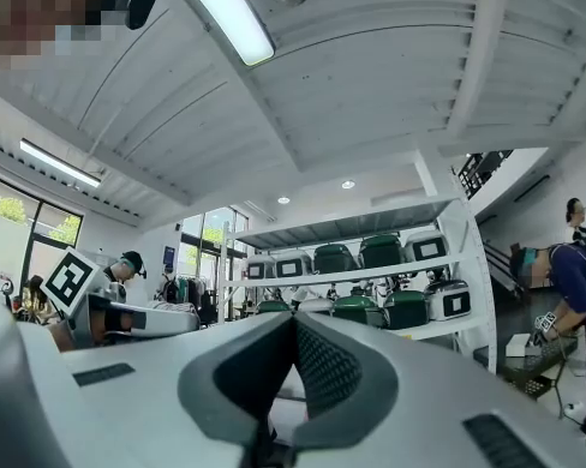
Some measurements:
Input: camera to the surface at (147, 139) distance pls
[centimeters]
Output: Maybe 156 cm.
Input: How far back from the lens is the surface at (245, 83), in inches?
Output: The depth is 41 in.
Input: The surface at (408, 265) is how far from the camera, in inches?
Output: Approximately 39 in.
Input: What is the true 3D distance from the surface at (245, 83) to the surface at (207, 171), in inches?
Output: Around 58 in, point to point.
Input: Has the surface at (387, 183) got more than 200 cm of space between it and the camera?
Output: Yes
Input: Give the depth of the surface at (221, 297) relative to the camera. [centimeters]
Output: Somewhere near 143 cm.
